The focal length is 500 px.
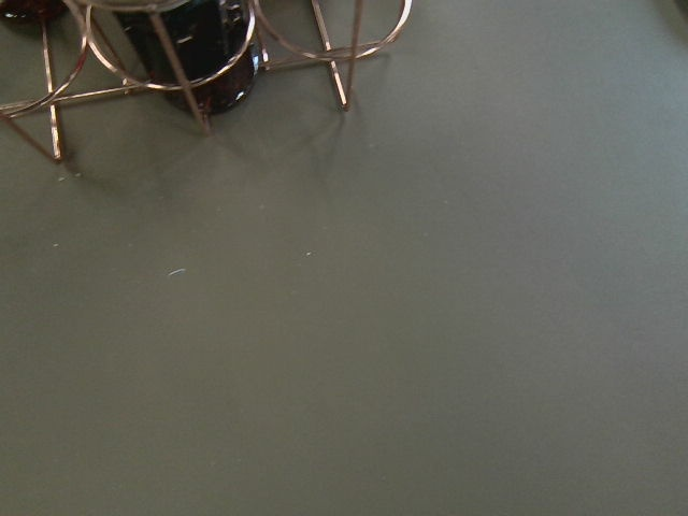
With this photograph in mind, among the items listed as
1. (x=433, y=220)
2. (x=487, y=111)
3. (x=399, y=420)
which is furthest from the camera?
(x=487, y=111)

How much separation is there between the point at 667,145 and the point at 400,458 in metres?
0.273

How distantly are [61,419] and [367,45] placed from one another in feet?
0.974

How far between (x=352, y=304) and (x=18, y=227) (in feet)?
0.667

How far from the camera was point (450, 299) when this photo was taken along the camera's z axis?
0.996ft

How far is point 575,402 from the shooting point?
0.294 metres

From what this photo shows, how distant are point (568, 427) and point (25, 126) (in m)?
0.377

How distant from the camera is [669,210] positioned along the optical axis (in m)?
0.327

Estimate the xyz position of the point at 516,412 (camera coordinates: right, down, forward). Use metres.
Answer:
(0.100, 0.088, 0.291)

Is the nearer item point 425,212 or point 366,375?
point 366,375

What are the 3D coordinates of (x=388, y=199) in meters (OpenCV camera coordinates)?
(0.028, -0.039, 0.315)

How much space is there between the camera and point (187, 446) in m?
0.274

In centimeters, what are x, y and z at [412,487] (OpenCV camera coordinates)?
(3.8, 12.6, 27.7)

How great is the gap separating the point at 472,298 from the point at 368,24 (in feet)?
0.658

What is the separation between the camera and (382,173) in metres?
0.319

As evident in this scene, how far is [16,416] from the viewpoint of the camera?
272 millimetres

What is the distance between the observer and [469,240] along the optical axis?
0.313 metres

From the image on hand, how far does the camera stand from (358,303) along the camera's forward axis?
11.76 inches

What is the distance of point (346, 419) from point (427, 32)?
0.860ft

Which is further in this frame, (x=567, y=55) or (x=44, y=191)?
(x=567, y=55)

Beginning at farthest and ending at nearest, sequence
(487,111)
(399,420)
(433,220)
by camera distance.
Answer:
(487,111), (433,220), (399,420)

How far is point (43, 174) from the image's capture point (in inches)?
12.00

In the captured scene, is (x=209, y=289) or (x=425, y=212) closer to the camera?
(x=209, y=289)
